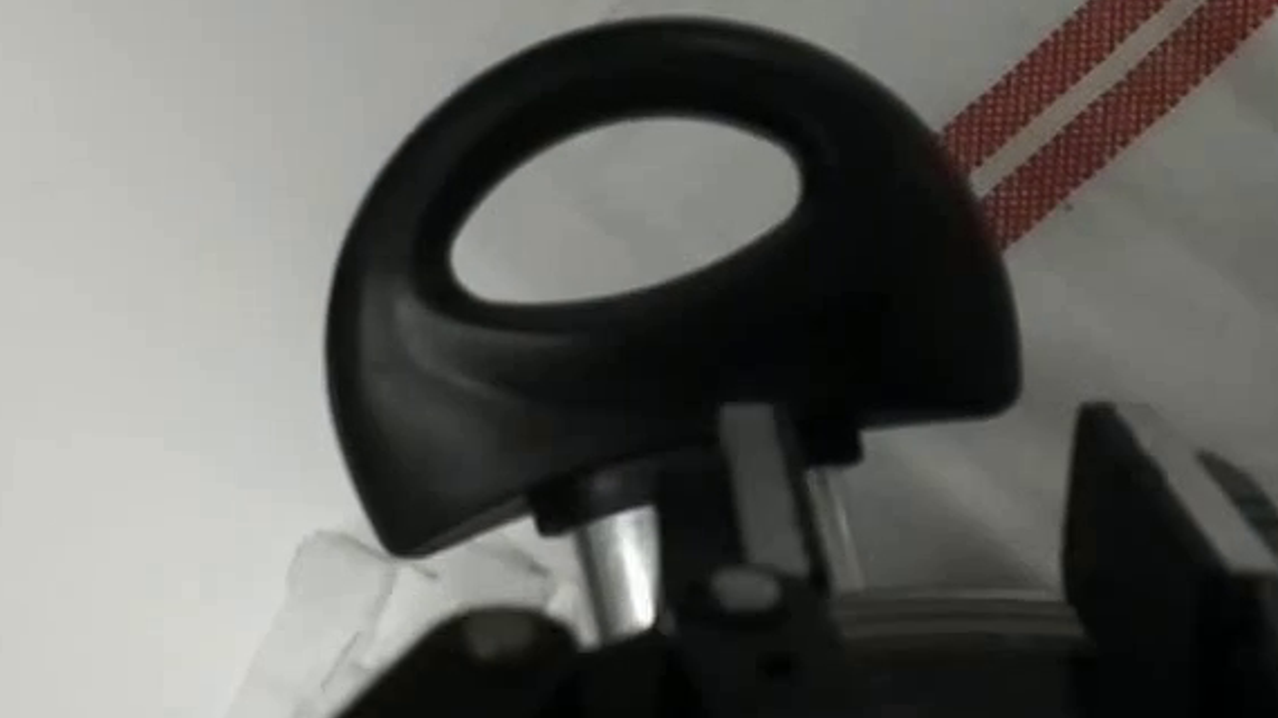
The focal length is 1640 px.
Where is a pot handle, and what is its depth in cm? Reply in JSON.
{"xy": [675, 389], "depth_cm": 18.8}
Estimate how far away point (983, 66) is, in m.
0.303
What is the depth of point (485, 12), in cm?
33.2
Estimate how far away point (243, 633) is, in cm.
31.6
